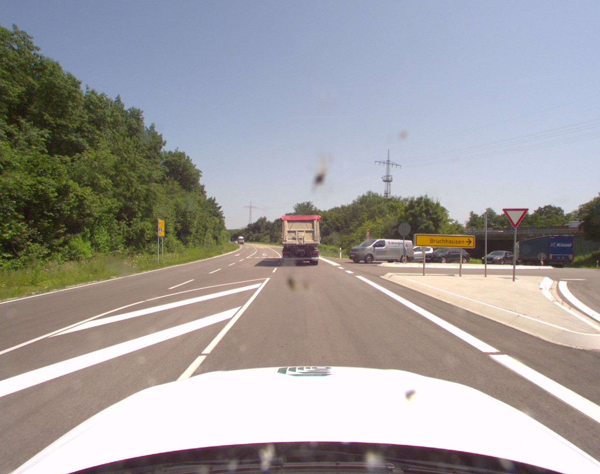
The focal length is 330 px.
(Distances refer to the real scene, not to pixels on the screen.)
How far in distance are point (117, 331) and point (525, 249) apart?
59.3m

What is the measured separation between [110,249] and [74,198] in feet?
17.0

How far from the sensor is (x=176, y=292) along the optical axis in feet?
35.3

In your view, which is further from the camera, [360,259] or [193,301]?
[360,259]

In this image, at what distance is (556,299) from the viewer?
28.3 ft

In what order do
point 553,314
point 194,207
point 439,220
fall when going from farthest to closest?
point 194,207
point 439,220
point 553,314

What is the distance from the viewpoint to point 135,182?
26.8 metres

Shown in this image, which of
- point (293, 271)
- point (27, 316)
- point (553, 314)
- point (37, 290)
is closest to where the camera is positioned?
point (553, 314)

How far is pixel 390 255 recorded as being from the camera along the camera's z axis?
25.1 meters

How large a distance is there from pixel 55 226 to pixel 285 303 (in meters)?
18.0

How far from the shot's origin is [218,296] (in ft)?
31.6

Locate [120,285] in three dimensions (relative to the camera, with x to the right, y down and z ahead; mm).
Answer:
(-7092, 1903, 13006)

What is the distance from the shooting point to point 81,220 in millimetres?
21362

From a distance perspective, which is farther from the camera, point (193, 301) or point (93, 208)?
point (93, 208)

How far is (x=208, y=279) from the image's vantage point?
14.6 metres

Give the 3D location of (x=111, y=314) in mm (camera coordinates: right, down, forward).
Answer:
(-4271, 1742, 7437)

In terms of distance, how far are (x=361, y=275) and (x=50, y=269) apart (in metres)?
15.4

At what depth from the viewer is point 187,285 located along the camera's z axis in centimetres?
1239

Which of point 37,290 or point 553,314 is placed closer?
point 553,314

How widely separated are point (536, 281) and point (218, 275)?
13416 millimetres

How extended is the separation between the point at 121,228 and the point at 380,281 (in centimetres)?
2090

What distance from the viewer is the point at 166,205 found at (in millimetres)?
35973

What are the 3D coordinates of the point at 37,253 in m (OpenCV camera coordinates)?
(-13.13, 0.84, 16.47)
